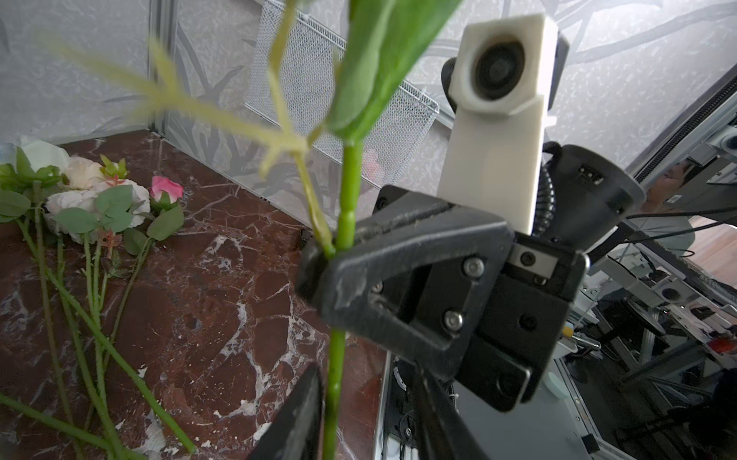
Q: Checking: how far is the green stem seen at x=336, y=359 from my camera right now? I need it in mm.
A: ~80 mm.
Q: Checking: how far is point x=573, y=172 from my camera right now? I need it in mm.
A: ~162 mm.
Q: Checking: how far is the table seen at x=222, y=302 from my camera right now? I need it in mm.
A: ~414 mm.
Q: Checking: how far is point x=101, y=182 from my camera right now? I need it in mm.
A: ~412 mm.
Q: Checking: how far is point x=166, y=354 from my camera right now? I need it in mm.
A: ~331 mm.
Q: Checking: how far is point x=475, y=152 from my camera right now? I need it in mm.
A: ~126 mm.
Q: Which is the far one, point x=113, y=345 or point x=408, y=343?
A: Point x=113, y=345.
